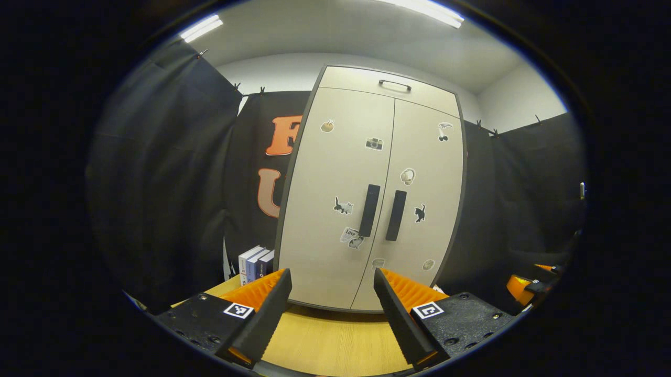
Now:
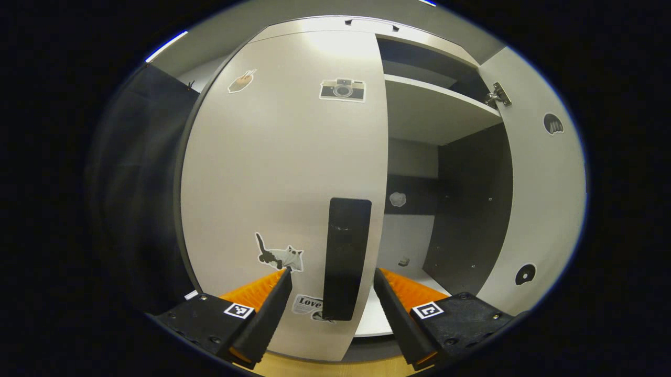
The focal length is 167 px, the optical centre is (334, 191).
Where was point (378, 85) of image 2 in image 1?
[389, 142]
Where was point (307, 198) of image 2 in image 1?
[358, 184]
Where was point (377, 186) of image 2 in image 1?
[383, 183]
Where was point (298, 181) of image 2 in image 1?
[355, 178]
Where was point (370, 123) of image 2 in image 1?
[383, 160]
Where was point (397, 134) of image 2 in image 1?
hidden
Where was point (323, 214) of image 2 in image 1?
[363, 191]
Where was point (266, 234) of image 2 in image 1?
[340, 197]
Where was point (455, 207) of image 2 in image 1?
hidden
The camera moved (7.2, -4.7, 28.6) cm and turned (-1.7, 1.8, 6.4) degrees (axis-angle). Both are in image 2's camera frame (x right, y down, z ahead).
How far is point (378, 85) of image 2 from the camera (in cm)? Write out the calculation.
Same point in image 1: (389, 142)
Lens distortion: too large to triangulate
Estimated depth ≈ 15.3 cm
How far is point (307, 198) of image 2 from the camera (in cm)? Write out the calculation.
Same point in image 1: (358, 184)
Lens distortion: small
Without the rotation = (358, 184) rotated by (1.7, -1.8, -6.4) degrees = (352, 177)
Disparity in x = 352 - 307 = 45 px
Pixels from centre = 352 - 334 = 18 px
Depth = (focal length × move right - pixels from centre × move ahead) / disparity = (167 × 7.2 - 18 × 28.6) / 45 = (1202.4 - 514.8) / 45 = 687.6 / 45 = 15.3 cm
